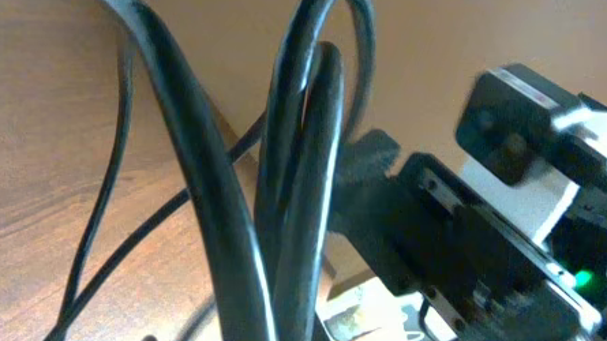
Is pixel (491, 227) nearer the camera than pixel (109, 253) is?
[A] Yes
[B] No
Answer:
[A]
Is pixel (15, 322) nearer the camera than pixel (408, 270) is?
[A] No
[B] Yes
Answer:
[A]
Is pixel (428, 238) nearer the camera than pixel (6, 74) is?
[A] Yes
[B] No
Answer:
[A]
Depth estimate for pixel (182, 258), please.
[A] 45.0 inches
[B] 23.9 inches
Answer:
[B]
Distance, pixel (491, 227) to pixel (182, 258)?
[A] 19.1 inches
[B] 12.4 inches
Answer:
[A]
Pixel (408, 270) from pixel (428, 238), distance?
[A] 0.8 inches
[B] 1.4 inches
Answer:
[A]
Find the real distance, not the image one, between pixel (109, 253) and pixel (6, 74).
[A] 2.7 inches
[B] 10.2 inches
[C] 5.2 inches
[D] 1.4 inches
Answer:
[B]
